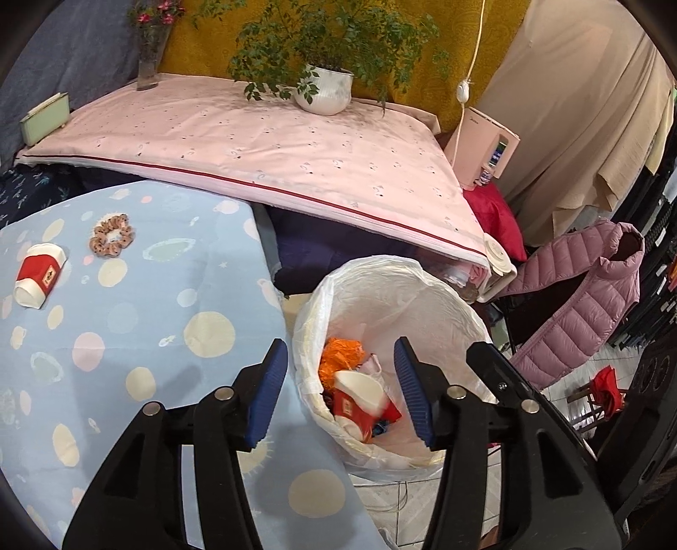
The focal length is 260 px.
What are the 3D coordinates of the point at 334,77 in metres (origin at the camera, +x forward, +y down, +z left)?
(0.523, -0.502, 0.013)

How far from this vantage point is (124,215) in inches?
10.57

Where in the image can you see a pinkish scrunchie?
(112, 241)

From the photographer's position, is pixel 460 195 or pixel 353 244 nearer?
pixel 460 195

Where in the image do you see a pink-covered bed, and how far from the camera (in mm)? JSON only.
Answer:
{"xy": [254, 152], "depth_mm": 397}

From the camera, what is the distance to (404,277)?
0.342m

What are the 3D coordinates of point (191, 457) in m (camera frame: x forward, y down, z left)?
(0.152, 0.154, 0.125)

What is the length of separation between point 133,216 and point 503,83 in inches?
40.53

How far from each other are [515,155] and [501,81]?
32.7 cm

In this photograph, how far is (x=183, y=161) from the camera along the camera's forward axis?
332 millimetres

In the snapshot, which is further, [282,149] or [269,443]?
[282,149]

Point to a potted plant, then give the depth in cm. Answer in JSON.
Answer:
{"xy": [324, 91], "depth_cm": 54.8}

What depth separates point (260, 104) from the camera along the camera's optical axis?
1.894 feet

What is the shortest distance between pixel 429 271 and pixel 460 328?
0.210m

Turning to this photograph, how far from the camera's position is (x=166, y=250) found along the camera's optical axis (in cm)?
27.2

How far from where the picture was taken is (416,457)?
19.4 centimetres

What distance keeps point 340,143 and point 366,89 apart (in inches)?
17.63

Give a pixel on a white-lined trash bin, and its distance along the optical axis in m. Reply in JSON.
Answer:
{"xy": [449, 296], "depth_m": 0.336}

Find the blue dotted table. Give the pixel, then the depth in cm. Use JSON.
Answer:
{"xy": [127, 322], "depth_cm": 20.3}

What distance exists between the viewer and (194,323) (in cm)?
23.1

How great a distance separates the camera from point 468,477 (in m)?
0.042

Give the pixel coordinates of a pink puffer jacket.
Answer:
[584, 296]

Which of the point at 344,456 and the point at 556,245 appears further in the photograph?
the point at 556,245
